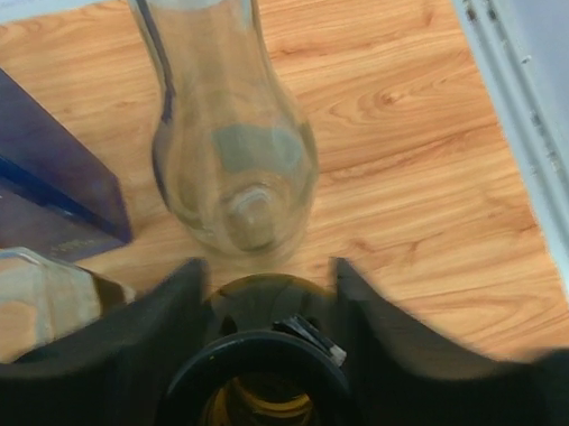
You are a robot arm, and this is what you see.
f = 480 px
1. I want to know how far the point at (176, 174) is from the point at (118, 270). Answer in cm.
19.1
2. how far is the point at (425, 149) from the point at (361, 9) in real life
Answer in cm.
13.7
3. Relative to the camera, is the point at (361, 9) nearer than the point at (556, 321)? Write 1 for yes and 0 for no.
0
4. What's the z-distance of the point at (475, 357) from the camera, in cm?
7.7
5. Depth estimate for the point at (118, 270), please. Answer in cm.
36.0
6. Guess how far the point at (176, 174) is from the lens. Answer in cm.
19.7
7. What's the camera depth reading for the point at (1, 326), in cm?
15.3
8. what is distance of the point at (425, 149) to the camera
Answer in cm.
38.5
